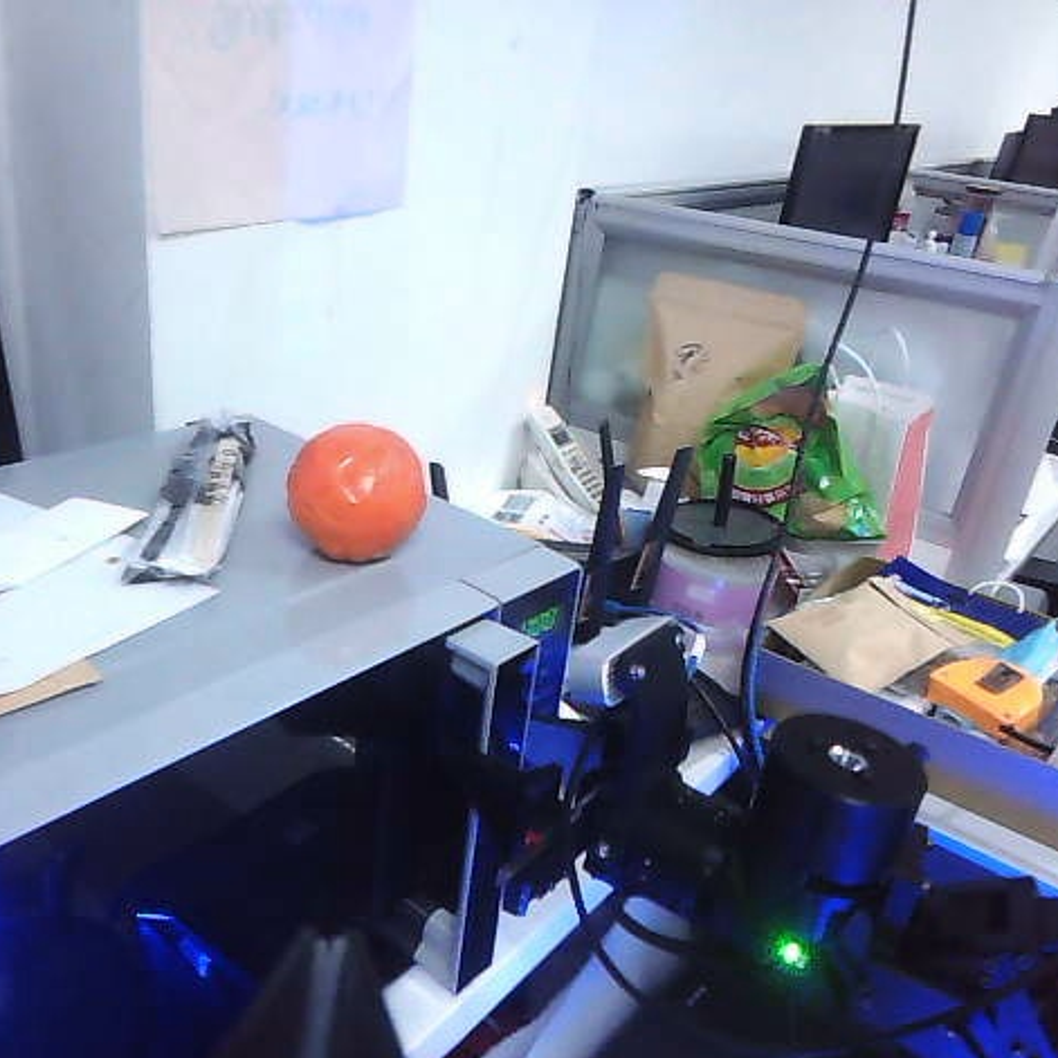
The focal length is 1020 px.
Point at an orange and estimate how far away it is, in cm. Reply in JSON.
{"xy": [358, 493], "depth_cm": 52.7}
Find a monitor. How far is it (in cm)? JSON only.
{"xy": [847, 178], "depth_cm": 162.7}
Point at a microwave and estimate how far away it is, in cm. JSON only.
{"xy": [30, 744], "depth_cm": 40.0}
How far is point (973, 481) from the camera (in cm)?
114.5
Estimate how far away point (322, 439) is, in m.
0.543
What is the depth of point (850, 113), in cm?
202.7
